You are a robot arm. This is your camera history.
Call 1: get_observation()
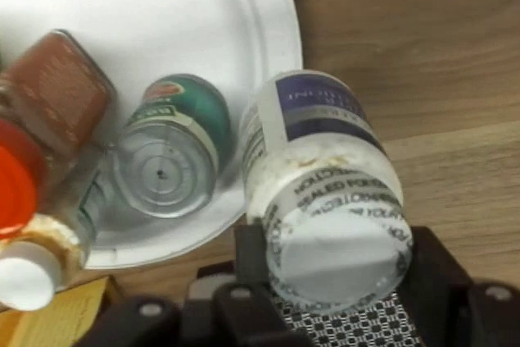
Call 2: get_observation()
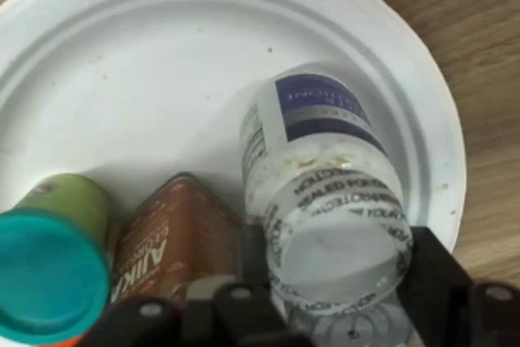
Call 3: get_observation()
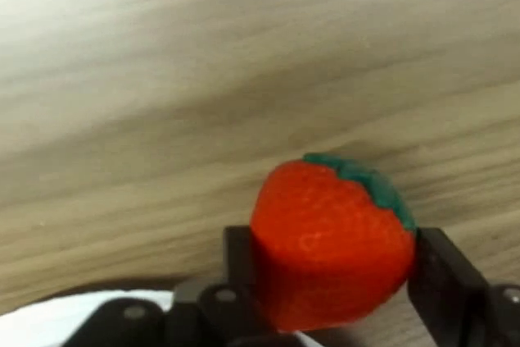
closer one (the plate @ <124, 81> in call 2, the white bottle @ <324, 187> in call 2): The white bottle.
